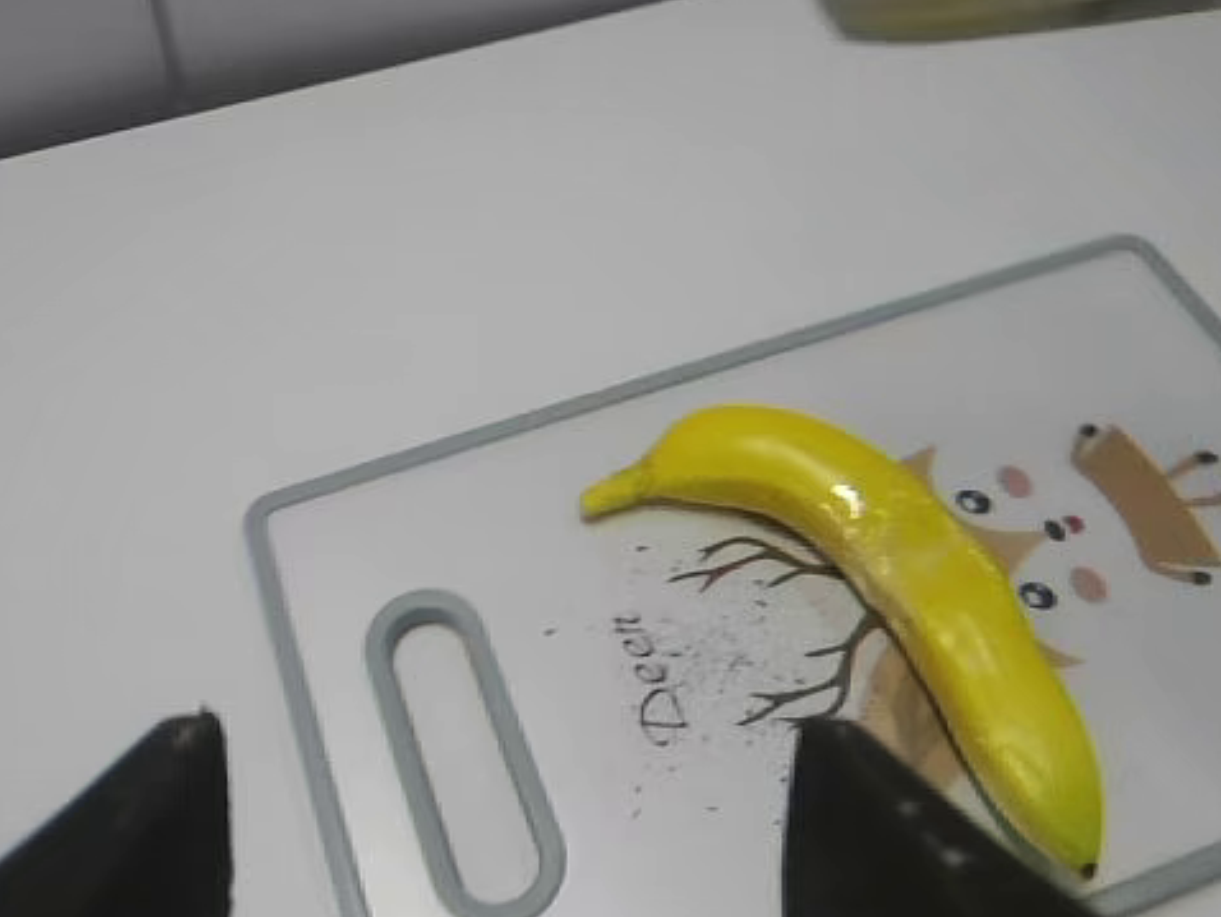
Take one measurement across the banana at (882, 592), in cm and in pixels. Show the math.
Real span ≈ 15.7 cm
Endpoints: (667, 435), (1092, 746)
Apparent span = √((1092 - 667)² + (746 - 435)²) = 527 px
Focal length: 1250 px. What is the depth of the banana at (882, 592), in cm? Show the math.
Distance = focal length · real span / apparent span = 1250 · 15.7 / 527 = 37.2 cm
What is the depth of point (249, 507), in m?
0.45
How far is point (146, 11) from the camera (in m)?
0.54
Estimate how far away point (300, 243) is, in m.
0.52
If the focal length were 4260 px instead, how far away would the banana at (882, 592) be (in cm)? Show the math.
Distance = focal length · real span / apparent span = 4260 · 15.7 / 527 = 126.9 cm
